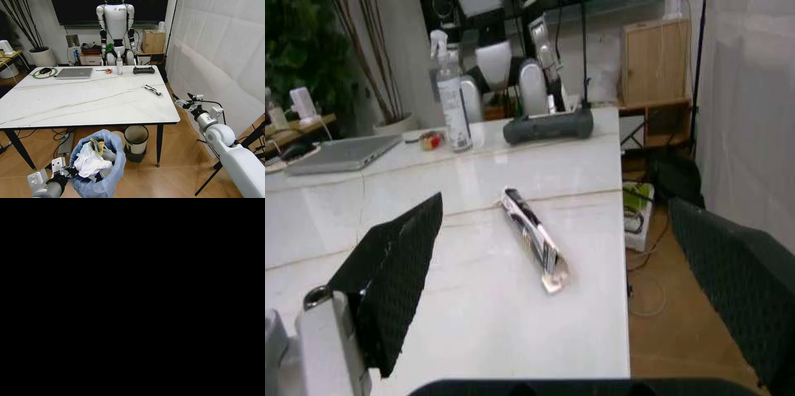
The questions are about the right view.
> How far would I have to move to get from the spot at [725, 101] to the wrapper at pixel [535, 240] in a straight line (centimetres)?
It comes to 135.4 centimeters.
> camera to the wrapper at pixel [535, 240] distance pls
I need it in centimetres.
Depth: 33.8 centimeters.
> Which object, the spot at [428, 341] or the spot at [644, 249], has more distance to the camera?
The spot at [644, 249] is the more distant one.
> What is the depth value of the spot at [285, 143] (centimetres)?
152.0 centimeters, roughly.
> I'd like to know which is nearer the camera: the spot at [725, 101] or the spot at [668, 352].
Should be the spot at [668, 352].
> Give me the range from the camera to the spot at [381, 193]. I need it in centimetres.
Roughly 61.1 centimeters.
